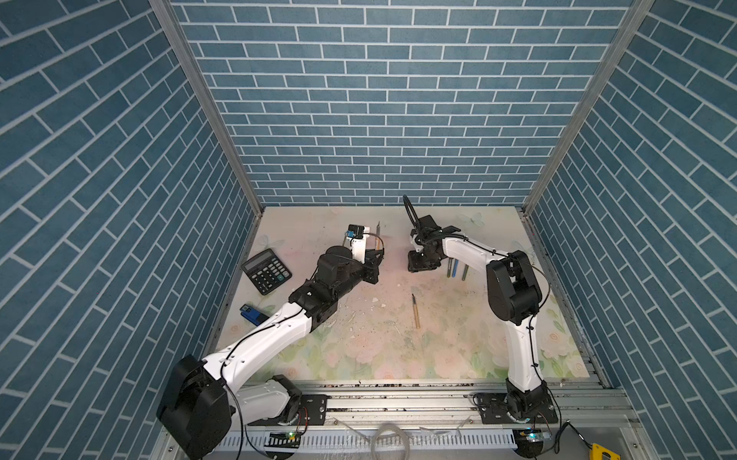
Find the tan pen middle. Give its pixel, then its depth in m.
(414, 304), 0.950 m
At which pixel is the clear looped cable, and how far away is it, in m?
(396, 427), 0.740 m
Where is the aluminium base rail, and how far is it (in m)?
(391, 416), 0.746 m
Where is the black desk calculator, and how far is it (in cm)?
(265, 270), 100.7 cm
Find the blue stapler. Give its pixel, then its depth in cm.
(247, 312), 90.0 cm
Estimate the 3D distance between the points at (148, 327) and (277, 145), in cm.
67.7
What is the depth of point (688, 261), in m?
0.62
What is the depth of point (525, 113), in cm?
94.5
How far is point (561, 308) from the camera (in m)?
0.97
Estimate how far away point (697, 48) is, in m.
0.60
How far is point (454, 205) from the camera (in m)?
1.26
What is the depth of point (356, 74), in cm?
84.0
